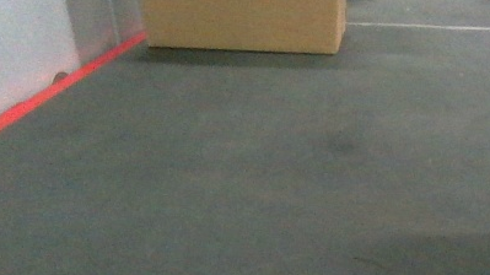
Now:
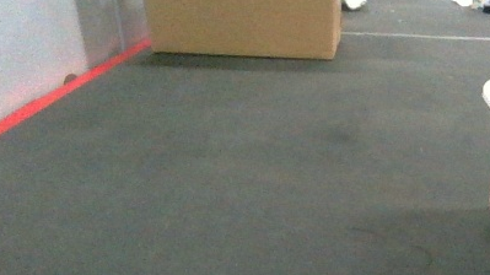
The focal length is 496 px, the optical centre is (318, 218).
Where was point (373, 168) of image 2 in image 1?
[378, 183]
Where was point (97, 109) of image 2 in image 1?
[85, 113]
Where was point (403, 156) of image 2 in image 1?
[410, 168]
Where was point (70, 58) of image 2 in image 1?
[60, 54]
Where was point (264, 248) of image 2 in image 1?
out of view
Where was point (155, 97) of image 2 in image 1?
[147, 99]
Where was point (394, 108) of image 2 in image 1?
[401, 111]
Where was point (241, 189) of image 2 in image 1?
[233, 209]
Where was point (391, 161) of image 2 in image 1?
[396, 174]
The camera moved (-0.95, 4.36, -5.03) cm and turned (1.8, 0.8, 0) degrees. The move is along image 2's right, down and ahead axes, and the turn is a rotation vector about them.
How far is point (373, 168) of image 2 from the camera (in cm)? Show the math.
Match in image 1: (378, 183)
Lens distortion: small
With the camera's turn undone = (378, 183) rotated by (-1.8, -0.8, 0) degrees = (371, 199)
Disparity in y = 199 - 168 = 31 px
Pixels from centre = 199 - 218 = -19 px
Depth = (focal length · move down - pixels from centre · move ahead) / disparity = (496 · 4.36 - (-19) · (-5.03)) / 31 = (2162.56 - 95.57) / 31 = 2066.99 / 31 = 66.7 cm
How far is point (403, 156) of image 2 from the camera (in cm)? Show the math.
Match in image 1: (410, 168)
Lens distortion: small
With the camera's turn undone = (410, 168) rotated by (-1.8, -0.8, 0) degrees = (403, 184)
Disparity in y = 184 - 156 = 28 px
Pixels from centre = 184 - 218 = -34 px
Depth = (focal length · move down - pixels from centre · move ahead) / disparity = (496 · 4.36 - (-34) · (-5.03)) / 28 = (2162.56 - 171.02) / 28 = 1991.54 / 28 = 71.1 cm
